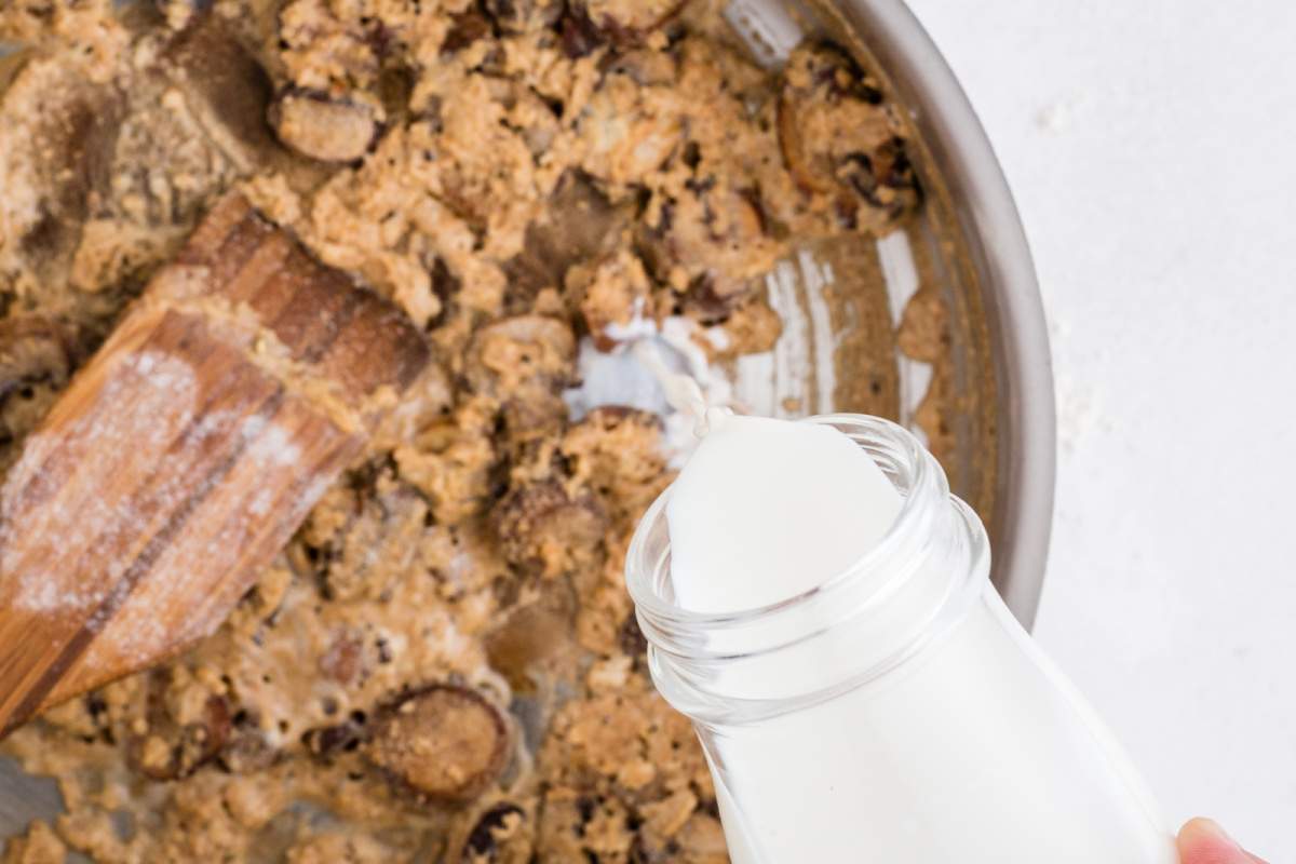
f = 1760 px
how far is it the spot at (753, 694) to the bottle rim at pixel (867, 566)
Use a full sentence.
The spot at (753, 694) and the bottle rim at pixel (867, 566) sit about 0.9 in from each other.
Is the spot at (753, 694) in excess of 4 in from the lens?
Yes
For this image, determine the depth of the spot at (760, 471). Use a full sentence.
The estimated depth of the spot at (760, 471) from the camera is 8.8 in.
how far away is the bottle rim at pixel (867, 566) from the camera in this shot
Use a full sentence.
Measured from the camera, the bottle rim at pixel (867, 566) is 8.2 in away.
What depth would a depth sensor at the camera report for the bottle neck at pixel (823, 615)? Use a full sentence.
In this image, the depth of the bottle neck at pixel (823, 615) is roughly 8.4 in.
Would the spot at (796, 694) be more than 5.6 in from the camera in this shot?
Yes
